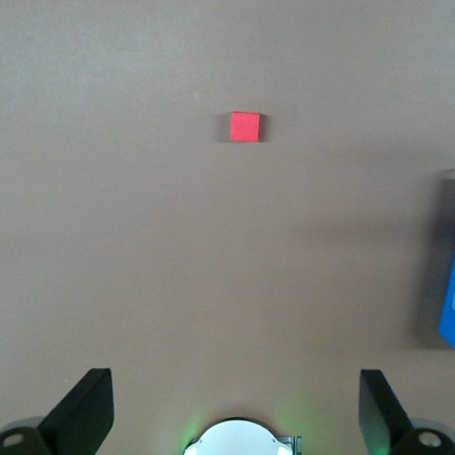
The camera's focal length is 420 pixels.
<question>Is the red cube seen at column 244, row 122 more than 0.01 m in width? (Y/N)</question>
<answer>Y</answer>
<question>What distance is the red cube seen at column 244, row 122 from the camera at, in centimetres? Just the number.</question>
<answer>53.1</answer>
